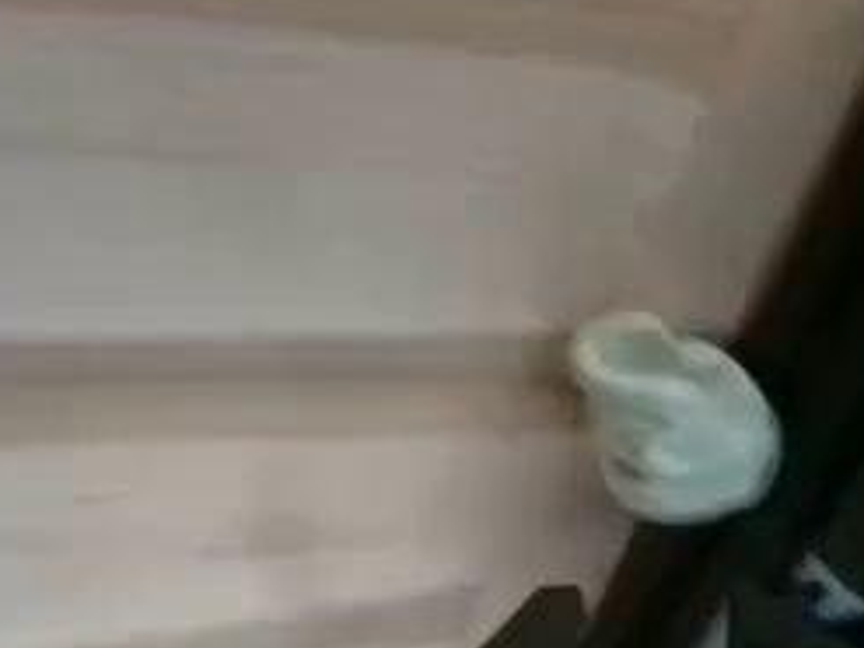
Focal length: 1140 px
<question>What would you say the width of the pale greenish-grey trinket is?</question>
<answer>about 2.1 cm</answer>
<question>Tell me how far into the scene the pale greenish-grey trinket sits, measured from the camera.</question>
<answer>about 13.4 cm</answer>
